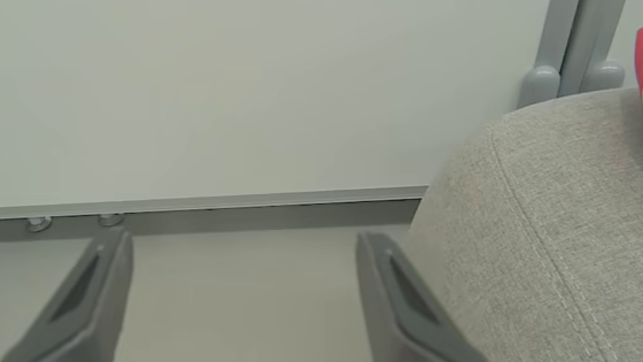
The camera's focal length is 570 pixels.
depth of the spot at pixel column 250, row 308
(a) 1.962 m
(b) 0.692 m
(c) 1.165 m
(b)
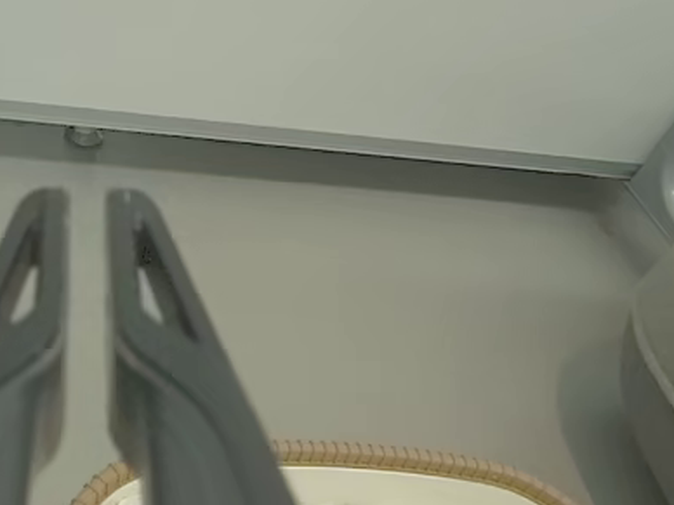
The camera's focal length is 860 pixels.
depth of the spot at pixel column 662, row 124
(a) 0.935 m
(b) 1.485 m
(a)
